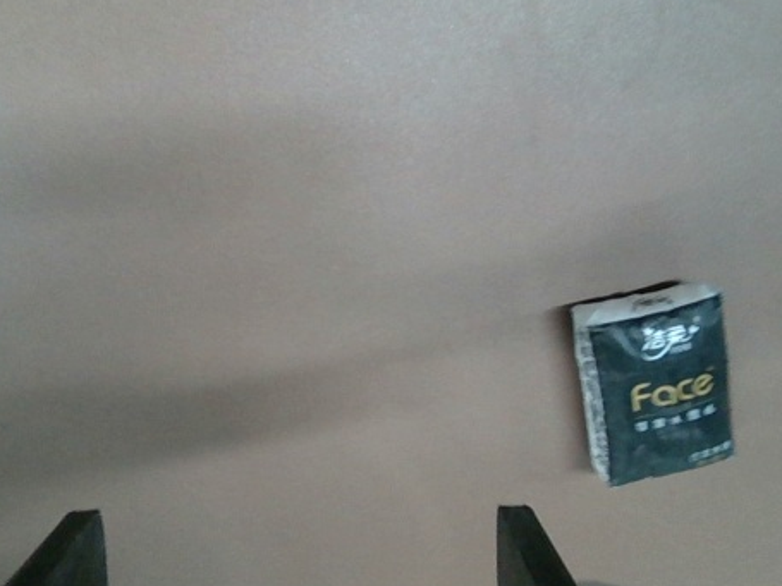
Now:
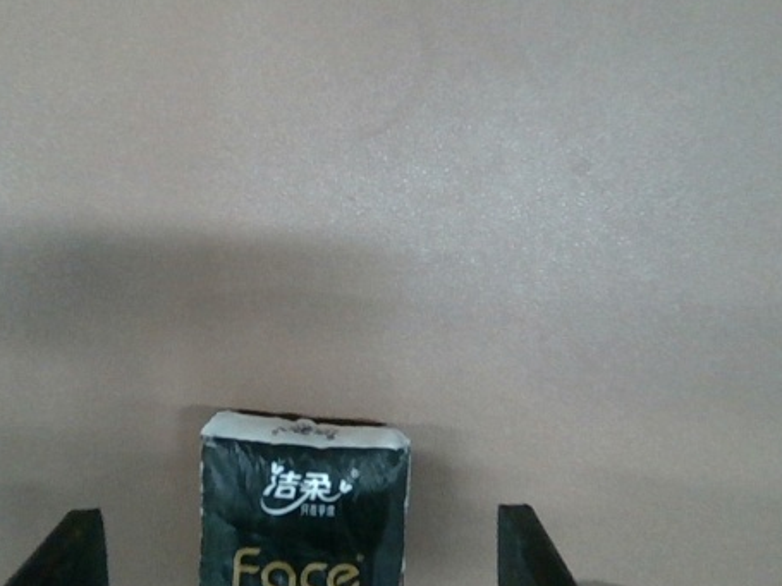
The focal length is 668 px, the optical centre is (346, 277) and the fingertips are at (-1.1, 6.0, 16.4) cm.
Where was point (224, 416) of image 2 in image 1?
[589, 309]
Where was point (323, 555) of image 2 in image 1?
[689, 374]
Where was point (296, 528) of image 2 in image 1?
[669, 363]
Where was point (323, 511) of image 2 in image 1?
[684, 347]
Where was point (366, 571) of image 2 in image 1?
[716, 374]
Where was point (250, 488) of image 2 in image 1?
[632, 349]
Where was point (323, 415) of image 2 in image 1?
[637, 287]
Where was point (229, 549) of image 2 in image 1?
[626, 389]
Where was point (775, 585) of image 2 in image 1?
out of view
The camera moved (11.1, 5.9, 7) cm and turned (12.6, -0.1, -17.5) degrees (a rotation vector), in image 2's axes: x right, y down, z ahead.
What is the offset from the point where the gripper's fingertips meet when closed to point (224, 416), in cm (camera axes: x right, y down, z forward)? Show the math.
Same point in image 1: (589, 309)
Lens distortion: small
Corrected for the turn = (589, 309) rotated by (-12.6, 0.1, 17.5) degrees = (557, 535)
Shift in x = 557 - 224 = 333 px
Pixels from centre = 557 - 346 = 211 px
Depth = (focal length * move right - pixels from centre * move ahead) / shift = (668 * 11.1 - 211 * 7) / 333 = (7414.8 - 1477) / 333 = 5937.8 / 333 = 17.8 cm
Right of the camera = (x - centre x) * depth / focal length = (224 - 346) * 17.8 / 668 = -3.3 cm
Down from the camera = (y - centre y) * depth / focal length = (416 - 277) * 17.8 / 668 = 3.7 cm
Offset = (right, down, depth) - fingertips = (-3.3, 3.7, 17.8) - (-1.1, 6.0, 16.4) = (-2.2, -2.3, 1.4) cm
Between the fingers? no
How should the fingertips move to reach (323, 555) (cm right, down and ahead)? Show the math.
Same point in image 1: (689, 374)
Lens distortion: small
Corrected for the turn = (689, 374) rotated by (-12.6, 0.1, 17.5) degrees = (645, 640)
Shift in x = 645 - 323 = 322 px
Pixels from centre = 645 - 346 = 299 px
Depth = (focal length * move right - pixels from centre * move ahead) / shift = (668 * 11.1 - 299 * 7) / 322 = (7414.8 - 2093) / 322 = 5321.8 / 322 = 16.5 cm
Right of the camera = (x - centre x) * depth / focal length = (323 - 346) * 16.5 / 668 = -0.6 cm
Down from the camera = (y - centre y) * depth / focal length = (555 - 277) * 16.5 / 668 = 6.9 cm
Offset = (right, down, depth) - fingertips = (-0.6, 6.9, 16.5) - (-1.1, 6.0, 16.4) = (0.5, 0.9, 0.1) cm
Between the fingers? yes
